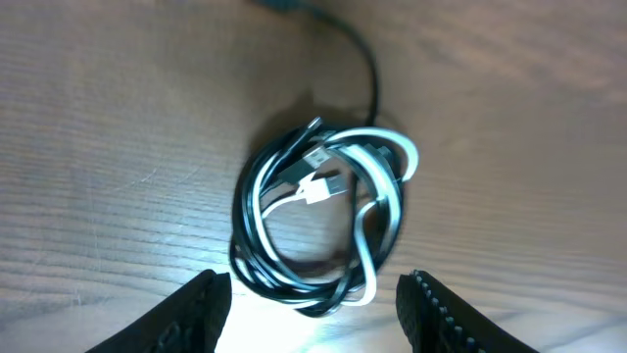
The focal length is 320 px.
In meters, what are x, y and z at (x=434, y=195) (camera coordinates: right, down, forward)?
(0.087, 0.014, 0.234)

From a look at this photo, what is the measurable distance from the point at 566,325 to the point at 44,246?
39.4cm

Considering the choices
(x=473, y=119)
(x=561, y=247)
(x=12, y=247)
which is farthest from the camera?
(x=561, y=247)

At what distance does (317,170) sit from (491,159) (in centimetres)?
13.4

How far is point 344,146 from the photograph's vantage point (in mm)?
197

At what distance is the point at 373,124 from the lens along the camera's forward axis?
0.220m

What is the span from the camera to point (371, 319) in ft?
0.768

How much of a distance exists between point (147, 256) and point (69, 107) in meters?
0.100

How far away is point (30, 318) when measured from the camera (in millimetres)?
193

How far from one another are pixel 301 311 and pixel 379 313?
61mm

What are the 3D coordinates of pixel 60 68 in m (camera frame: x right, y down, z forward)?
(-0.148, -0.063, 0.183)

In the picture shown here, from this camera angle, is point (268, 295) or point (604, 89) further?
point (604, 89)

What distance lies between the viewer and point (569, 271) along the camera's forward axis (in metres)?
0.263

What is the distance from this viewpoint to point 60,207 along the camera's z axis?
19.0cm

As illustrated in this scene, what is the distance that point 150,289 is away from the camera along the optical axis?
20.4 cm

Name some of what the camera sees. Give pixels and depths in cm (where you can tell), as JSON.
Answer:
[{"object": "black cable", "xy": [245, 211]}, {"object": "table", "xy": [108, 127], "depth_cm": 19.0}, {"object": "white cable", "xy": [380, 196]}]

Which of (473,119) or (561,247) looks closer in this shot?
(473,119)

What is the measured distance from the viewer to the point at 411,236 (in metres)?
0.234
